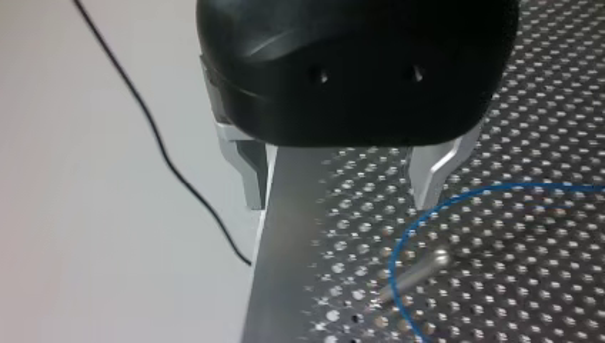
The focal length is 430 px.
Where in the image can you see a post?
(414, 275)

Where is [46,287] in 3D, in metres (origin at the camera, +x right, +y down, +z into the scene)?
(-0.219, 0.086, 0.366)

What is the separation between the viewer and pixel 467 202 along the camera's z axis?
40.8cm

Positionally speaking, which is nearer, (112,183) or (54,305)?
(54,305)

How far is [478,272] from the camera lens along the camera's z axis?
38.3 centimetres

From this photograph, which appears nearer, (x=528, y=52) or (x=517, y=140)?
(x=517, y=140)

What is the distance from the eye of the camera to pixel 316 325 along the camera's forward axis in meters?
0.359

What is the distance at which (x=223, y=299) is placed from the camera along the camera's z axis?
0.369m

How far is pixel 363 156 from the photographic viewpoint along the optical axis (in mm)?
419

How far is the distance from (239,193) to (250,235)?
42 mm

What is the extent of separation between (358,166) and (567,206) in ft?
0.657

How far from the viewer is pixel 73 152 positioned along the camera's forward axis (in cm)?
41.7

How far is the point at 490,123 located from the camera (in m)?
0.441

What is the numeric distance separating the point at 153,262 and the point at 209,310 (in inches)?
2.59

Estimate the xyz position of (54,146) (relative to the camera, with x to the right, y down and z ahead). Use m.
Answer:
(-0.243, -0.037, 0.419)

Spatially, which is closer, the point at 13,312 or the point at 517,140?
the point at 13,312

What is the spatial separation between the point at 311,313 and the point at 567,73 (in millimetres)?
374

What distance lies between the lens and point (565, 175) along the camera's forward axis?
0.424 metres
